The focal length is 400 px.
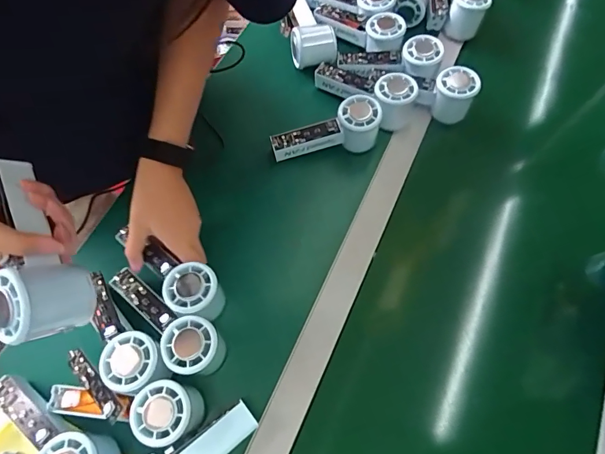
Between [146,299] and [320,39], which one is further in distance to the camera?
[320,39]

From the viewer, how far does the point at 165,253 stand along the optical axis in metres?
0.453

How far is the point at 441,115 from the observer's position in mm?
584

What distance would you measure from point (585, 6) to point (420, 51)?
1.715 metres

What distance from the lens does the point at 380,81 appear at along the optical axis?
556mm

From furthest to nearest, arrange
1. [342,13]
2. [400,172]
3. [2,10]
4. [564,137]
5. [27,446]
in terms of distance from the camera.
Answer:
[564,137] → [342,13] → [400,172] → [27,446] → [2,10]

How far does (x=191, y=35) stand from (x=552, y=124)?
1.760 m

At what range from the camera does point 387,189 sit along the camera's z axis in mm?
553

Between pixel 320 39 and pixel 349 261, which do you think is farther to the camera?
pixel 320 39

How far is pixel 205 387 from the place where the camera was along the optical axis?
0.441 m

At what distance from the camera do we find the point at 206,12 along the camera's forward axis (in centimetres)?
40.4

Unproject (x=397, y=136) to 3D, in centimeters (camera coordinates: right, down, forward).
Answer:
(13.9, -13.2, 58.9)

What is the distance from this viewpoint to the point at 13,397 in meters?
0.394

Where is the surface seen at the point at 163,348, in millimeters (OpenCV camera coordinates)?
(-142, 124, 402)

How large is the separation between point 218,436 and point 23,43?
1.393 feet

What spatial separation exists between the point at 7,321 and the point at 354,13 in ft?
1.990

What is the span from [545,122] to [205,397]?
1892 millimetres

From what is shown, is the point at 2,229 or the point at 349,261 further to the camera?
the point at 349,261

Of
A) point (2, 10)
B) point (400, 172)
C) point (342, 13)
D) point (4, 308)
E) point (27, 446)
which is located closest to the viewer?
point (4, 308)

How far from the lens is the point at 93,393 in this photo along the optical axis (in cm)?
39.1

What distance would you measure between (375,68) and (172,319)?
1.473 ft

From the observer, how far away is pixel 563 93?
1721 mm

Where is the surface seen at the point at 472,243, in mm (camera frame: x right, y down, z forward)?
(460, 46, 1083)
